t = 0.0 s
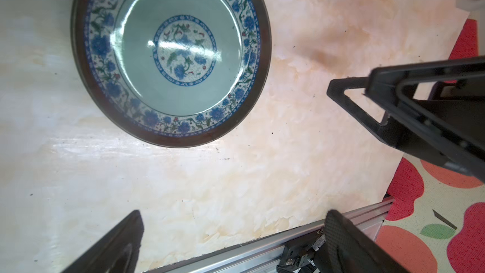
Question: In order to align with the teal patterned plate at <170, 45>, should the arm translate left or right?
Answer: left

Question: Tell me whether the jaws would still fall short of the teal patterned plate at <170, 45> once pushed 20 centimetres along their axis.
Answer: no

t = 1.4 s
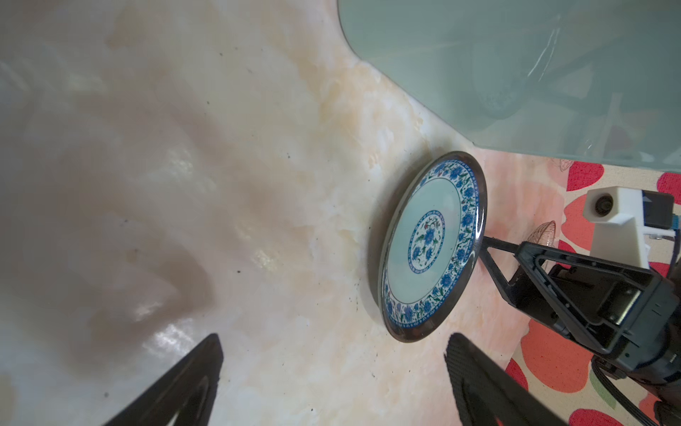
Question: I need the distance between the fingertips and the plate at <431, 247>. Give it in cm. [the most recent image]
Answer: 15.1

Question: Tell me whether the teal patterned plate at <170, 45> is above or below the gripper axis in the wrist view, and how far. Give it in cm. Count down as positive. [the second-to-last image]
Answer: -6.4

